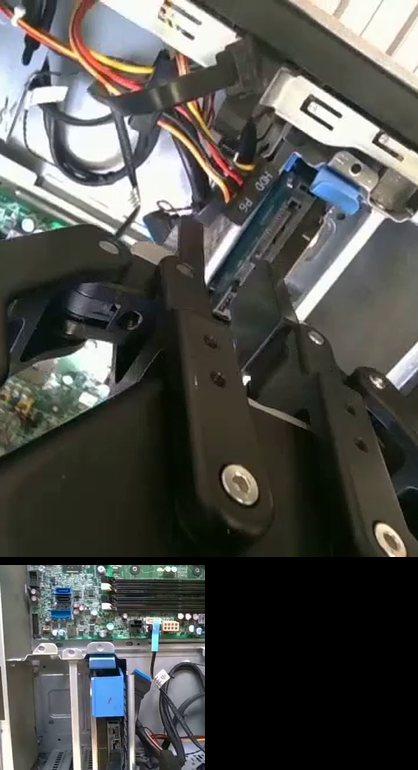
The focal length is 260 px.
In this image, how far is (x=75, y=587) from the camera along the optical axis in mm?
302

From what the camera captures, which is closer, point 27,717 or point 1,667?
point 1,667

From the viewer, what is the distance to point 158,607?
0.298 metres

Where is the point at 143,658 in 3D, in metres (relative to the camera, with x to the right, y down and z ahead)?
(0.052, -0.011, 0.317)

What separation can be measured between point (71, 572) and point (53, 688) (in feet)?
0.448

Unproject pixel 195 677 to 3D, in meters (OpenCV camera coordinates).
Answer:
(0.120, 0.013, 0.321)

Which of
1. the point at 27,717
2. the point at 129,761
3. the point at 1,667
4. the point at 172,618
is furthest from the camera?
the point at 172,618

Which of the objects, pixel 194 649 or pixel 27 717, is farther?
pixel 194 649

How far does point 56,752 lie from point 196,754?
7.04 inches

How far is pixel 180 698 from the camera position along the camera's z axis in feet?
1.055

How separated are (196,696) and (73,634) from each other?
16.3 cm

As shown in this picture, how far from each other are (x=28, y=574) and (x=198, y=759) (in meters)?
0.296

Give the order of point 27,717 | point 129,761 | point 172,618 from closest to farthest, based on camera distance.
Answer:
1. point 129,761
2. point 27,717
3. point 172,618

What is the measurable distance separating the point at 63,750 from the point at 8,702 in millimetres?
173

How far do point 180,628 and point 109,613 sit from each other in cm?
8.6

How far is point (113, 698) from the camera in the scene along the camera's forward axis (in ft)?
0.541

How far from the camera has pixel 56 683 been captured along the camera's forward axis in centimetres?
31.7

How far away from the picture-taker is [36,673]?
1.035ft

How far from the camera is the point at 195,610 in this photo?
11.75 inches

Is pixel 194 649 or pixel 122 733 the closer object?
pixel 122 733

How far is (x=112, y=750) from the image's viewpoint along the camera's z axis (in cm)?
16.3

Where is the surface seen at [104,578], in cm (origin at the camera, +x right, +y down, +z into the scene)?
(0.2, -9.6, 28.5)

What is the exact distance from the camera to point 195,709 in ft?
1.059
